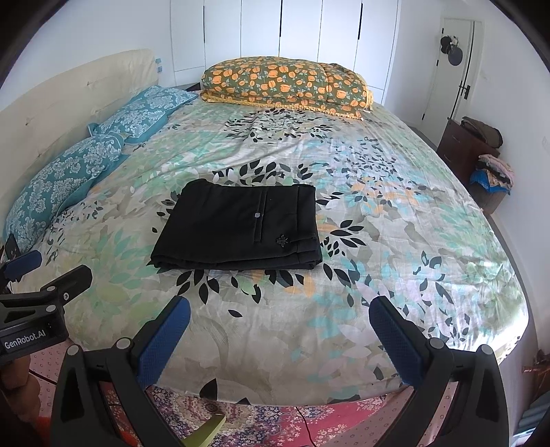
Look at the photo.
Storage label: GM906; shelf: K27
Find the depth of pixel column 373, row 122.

0.927 m

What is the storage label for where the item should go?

GM906

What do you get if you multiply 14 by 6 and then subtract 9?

You get 75, because 14 times 6 is 84 and 84 minus 9 is 75.

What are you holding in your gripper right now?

Nothing; the gripper is empty.

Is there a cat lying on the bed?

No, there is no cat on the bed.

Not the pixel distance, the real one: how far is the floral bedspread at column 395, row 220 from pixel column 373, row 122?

0.768 m

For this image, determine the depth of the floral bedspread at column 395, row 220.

0.460 m

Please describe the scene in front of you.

A bed with a leafy, floral-patterned cover fills most of the view, with a folded black garment lying on it. Two blue patterned pillows rest along the left side, and an orange floral bundle sits at the far end in front of white cupboards. A door and a small dark cabinet with cloth items are on the right.

